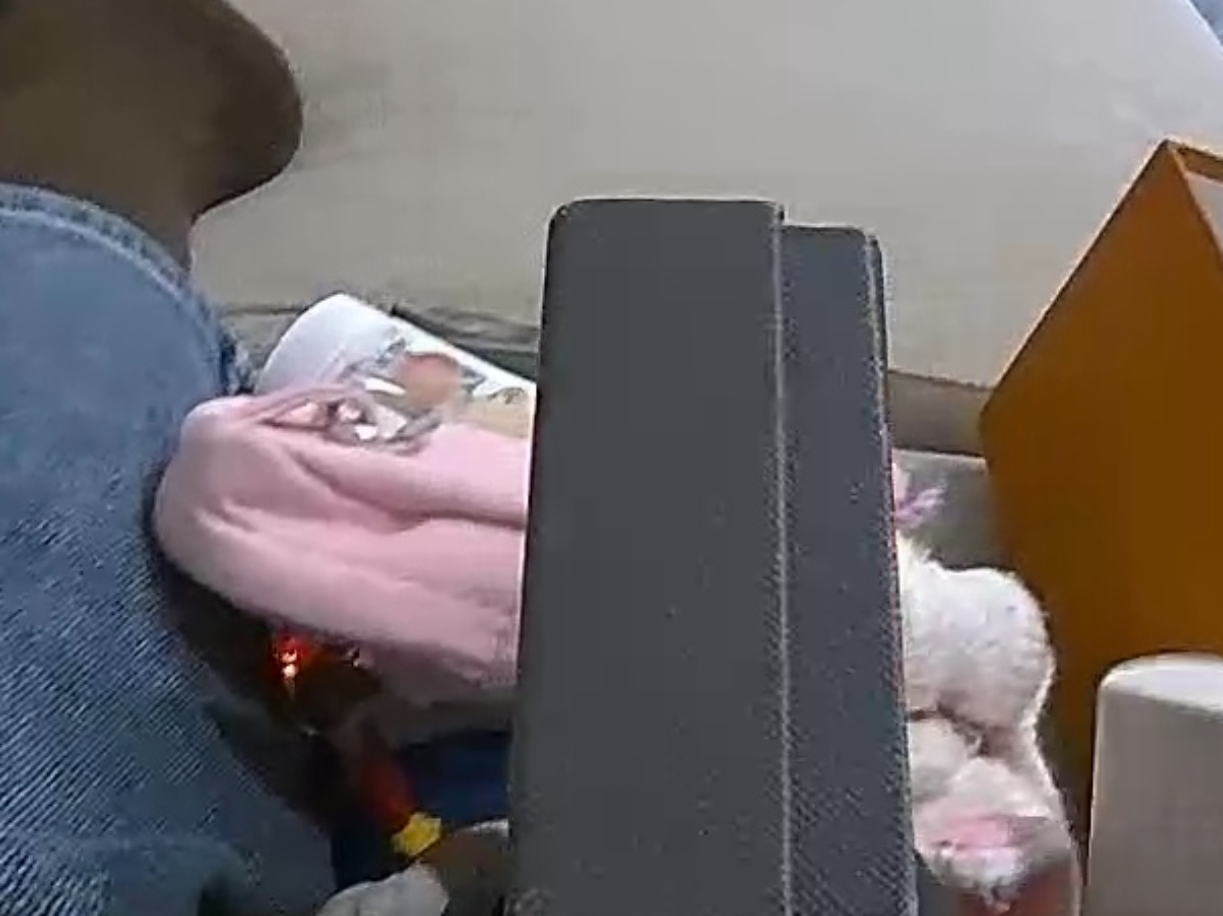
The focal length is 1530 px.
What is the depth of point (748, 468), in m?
0.127
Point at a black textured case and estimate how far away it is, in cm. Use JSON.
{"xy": [714, 587], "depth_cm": 12.2}
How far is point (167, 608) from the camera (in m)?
0.237
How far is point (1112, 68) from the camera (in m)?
0.687
